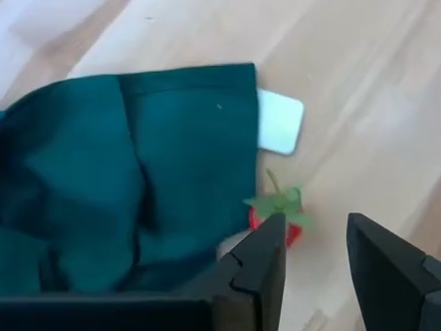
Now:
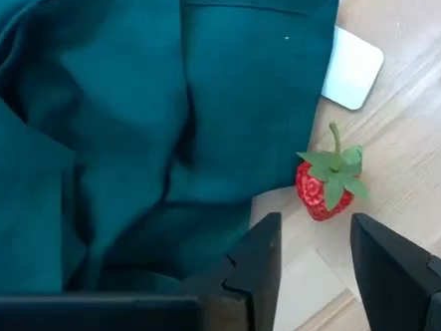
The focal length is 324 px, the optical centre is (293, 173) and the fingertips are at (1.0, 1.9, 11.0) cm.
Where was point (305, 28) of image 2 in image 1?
[232, 96]
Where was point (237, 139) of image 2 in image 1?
[192, 199]
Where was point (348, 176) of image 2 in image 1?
[292, 212]
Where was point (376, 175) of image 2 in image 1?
[319, 204]
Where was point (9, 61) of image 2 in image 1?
out of view
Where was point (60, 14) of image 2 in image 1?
[21, 124]
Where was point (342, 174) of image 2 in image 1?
[286, 210]
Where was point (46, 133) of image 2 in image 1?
[18, 229]
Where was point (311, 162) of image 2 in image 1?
[255, 206]
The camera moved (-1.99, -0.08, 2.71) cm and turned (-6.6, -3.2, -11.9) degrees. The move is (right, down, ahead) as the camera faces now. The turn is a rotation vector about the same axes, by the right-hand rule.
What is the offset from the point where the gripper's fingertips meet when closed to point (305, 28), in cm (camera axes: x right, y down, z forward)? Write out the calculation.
Same point in image 1: (232, 96)
Lens distortion: small
Corrected for the turn = (232, 96) rotated by (6.6, 3.2, 11.9) degrees = (270, 47)
Disparity in x = 270 - 305 = -35 px
Pixels from centre = 270 - 293 = -23 px
Depth = (focal length * move right - pixels from centre * move ahead) / disparity = (324 * (-1.99) - (-23) * 2.71) / (-35) = (-644.76 - (-62.33)) / (-35) = -582.43 / (-35) = 16.6 cm
Right of the camera = (x - centre x) * depth / focal length = (305 - 293) * 16.6 / 324 = 0.6 cm
Down from the camera = (y - centre y) * depth / focal length = (28 - 173) * 16.6 / 324 = -7.4 cm
From the fingertips = (right, down, depth) - fingertips = (0.6, -7.4, 16.6) - (1.0, 1.9, 11.0) = (-0.4, -9.3, 5.6) cm
Is that point where the fingertips would close? no
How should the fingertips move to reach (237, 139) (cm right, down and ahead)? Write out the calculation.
Same point in image 1: (192, 199)
Lens distortion: small
Corrected for the turn = (192, 199) rotated by (6.6, 3.2, 11.9) degrees = (212, 143)
Disparity in x = 212 - 237 = -25 px
Pixels from centre = 212 - 293 = -81 px
Depth = (focal length * move right - pixels from centre * move ahead) / disparity = (324 * (-1.99) - (-81) * 2.71) / (-25) = (-644.76 - (-219.51)) / (-25) = -425.25 / (-25) = 17.0 cm
Right of the camera = (x - centre x) * depth / focal length = (237 - 293) * 17.0 / 324 = -2.9 cm
Down from the camera = (y - centre y) * depth / focal length = (139 - 173) * 17.0 / 324 = -1.8 cm
From the fingertips = (right, down, depth) - fingertips = (-2.9, -1.8, 17.0) - (1.0, 1.9, 11.0) = (-3.9, -3.7, 6.0) cm
Is that point where the fingertips would close? no
